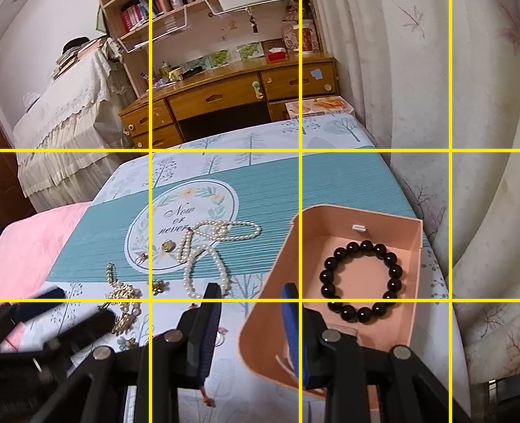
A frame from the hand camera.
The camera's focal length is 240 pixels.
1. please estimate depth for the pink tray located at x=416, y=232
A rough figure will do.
21 cm
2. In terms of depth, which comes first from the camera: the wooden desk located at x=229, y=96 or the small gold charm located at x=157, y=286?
the small gold charm
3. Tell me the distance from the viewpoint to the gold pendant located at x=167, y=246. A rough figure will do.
32 cm
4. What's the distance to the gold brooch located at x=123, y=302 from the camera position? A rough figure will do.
27 cm
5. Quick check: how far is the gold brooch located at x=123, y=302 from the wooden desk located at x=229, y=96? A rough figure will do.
105 cm
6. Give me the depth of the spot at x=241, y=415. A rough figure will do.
15 cm
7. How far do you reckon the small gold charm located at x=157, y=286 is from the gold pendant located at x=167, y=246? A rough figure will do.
7 cm
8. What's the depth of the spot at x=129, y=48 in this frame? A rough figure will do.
108 cm
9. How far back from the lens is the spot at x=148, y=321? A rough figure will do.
24 cm
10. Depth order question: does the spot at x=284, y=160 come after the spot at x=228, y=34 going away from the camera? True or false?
false
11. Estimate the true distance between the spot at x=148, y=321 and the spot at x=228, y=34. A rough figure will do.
165 cm
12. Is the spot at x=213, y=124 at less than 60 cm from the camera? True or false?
false
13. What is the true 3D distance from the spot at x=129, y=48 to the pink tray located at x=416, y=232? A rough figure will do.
166 cm
